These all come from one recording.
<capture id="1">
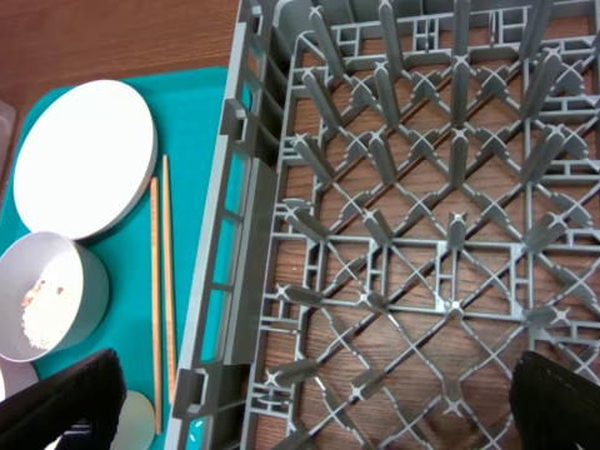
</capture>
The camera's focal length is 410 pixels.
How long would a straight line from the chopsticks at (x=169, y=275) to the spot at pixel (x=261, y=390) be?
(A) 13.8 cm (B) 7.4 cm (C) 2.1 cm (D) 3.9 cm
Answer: A
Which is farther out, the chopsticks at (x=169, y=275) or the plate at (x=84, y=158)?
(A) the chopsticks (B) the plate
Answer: B
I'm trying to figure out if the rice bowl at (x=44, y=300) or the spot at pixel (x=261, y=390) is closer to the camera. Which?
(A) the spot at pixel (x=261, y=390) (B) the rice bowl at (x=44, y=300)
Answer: A
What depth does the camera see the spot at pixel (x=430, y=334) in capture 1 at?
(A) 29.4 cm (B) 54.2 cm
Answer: A
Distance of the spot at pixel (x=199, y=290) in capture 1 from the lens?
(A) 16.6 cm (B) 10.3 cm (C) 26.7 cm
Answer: C
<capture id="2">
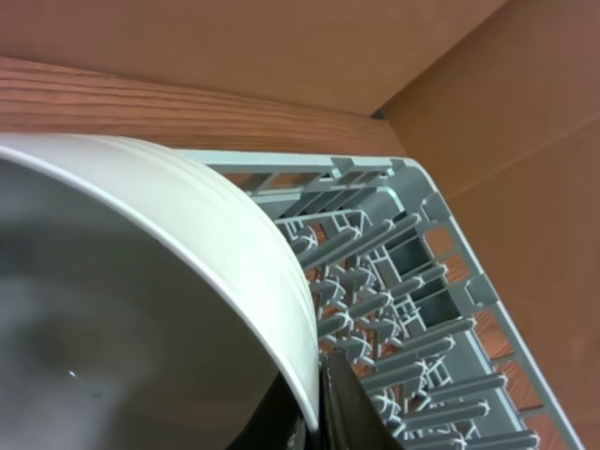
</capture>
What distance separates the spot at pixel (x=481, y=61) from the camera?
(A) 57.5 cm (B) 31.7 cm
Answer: A
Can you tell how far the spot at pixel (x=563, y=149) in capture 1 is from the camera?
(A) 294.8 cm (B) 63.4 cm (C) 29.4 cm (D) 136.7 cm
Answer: C
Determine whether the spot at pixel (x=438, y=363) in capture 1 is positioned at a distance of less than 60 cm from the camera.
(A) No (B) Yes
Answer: B
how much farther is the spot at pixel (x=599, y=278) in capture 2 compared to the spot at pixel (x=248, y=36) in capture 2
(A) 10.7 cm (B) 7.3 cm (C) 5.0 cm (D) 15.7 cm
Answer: D
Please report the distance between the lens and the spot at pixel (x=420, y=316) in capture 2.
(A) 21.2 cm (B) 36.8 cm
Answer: B
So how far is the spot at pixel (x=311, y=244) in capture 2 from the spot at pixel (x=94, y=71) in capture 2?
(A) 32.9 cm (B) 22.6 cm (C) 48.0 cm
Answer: B
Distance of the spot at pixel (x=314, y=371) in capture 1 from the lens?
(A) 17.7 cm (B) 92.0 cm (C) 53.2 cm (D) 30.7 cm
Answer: D
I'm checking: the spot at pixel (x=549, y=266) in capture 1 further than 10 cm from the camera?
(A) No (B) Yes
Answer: B
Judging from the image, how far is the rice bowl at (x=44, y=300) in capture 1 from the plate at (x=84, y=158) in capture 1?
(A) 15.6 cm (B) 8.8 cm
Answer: A
